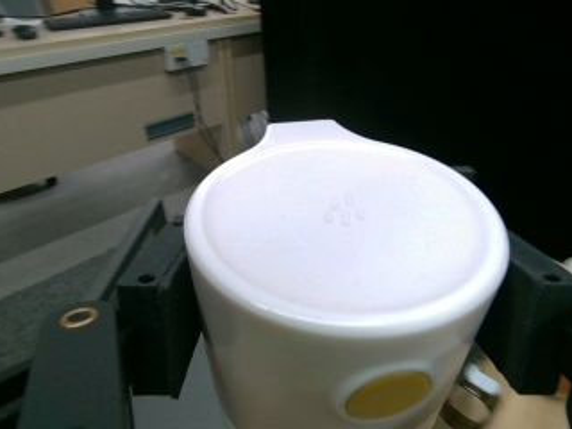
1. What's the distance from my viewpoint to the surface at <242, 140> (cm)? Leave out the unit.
193
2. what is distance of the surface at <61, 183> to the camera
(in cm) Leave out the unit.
206
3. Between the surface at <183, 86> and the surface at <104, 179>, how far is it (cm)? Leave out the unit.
83
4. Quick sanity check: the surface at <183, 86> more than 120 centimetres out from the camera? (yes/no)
yes
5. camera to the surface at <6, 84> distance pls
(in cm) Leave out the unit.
123
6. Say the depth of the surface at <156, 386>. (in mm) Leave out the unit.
78
